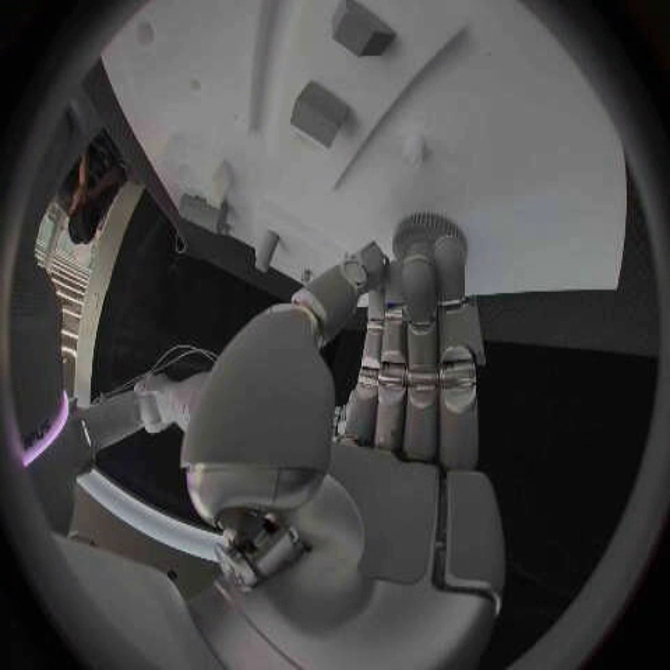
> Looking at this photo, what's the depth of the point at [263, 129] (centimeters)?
around 9.2 cm
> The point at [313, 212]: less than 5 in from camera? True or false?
false
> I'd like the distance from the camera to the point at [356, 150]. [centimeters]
around 8.6 cm
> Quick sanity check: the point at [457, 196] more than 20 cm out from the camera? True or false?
false
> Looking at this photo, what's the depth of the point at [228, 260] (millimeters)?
around 463 mm
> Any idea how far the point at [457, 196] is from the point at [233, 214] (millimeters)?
around 248 mm
